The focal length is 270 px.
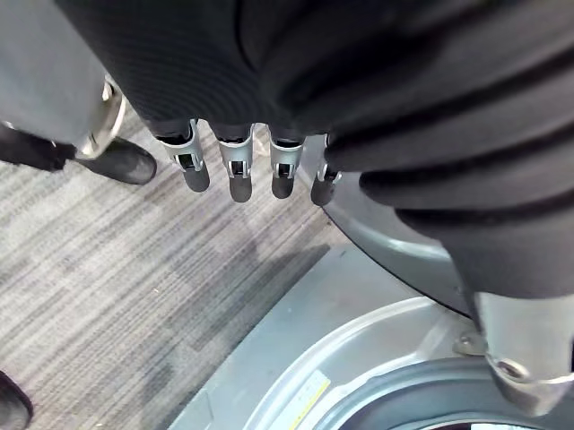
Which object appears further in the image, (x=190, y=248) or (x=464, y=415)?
(x=190, y=248)

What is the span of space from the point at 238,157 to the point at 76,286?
1.601 feet

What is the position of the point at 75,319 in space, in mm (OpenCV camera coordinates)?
(-376, 162, 469)

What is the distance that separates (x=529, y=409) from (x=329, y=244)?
0.534 metres

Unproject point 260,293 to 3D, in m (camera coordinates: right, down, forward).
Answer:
(-0.072, 0.149, 0.589)

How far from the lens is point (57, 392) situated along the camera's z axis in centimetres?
45.7

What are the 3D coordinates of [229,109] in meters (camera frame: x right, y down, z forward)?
(-0.019, -0.034, 0.080)

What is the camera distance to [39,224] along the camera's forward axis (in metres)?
0.454

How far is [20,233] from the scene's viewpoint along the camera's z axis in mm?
444

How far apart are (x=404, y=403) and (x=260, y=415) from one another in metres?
0.185

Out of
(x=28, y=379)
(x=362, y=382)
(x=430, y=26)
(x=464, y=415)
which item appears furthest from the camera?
(x=28, y=379)

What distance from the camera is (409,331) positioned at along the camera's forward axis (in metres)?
0.299

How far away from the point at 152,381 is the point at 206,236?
0.935 feet

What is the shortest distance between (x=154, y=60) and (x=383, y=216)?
0.771 feet

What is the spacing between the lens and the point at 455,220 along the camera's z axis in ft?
0.223

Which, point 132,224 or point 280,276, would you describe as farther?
point 280,276

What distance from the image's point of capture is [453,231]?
69 mm

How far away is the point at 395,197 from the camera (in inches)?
2.86

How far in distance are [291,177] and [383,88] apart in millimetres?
117

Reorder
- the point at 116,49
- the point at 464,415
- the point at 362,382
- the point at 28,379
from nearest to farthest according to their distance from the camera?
the point at 116,49
the point at 464,415
the point at 362,382
the point at 28,379

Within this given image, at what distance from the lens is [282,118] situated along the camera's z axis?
7.7 centimetres

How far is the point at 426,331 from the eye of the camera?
28.7cm

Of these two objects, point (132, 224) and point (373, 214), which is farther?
point (132, 224)
